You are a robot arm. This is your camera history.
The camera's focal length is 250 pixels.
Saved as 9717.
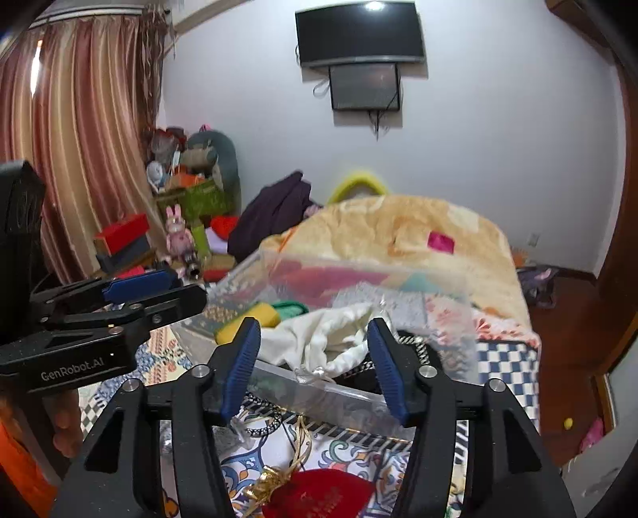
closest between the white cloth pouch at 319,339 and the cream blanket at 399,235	the white cloth pouch
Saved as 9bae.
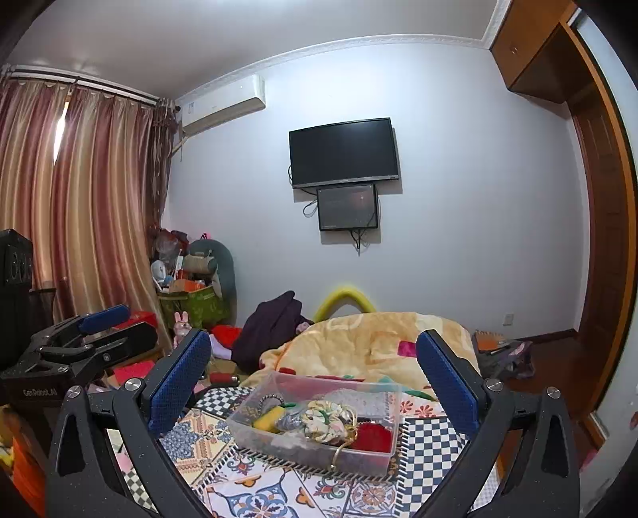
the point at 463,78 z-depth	1197 mm
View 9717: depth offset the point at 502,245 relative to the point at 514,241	-656 mm
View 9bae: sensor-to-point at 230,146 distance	1843 mm
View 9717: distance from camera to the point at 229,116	1507 mm
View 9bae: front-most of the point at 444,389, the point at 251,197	the point at 444,389
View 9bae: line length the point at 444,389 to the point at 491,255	1781 mm
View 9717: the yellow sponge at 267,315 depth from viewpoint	229 mm
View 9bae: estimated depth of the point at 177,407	74 mm
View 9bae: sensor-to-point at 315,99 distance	1575 mm
